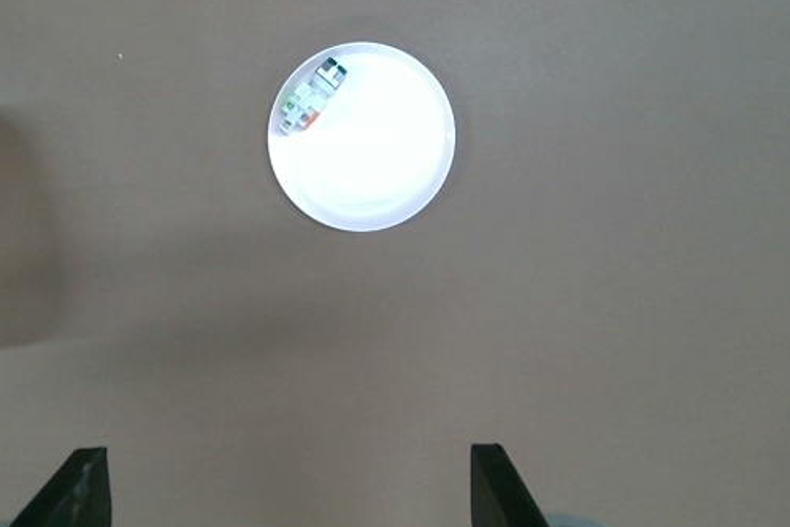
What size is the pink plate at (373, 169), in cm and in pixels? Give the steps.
Actual size: about 18.4 cm
Edges: (360, 43), (360, 230)
Size in pixels = 230 - 43 = 187 px
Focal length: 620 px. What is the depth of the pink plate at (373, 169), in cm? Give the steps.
Depth = focal length * actual size / size in pixels = 620 * 18.4 / 187 = 61.0 cm
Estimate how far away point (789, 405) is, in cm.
64.4
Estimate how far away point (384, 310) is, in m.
0.65
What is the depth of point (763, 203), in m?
0.61
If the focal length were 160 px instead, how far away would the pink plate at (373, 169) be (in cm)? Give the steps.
Depth = focal length * actual size / size in pixels = 160 * 18.4 / 187 = 15.7 cm
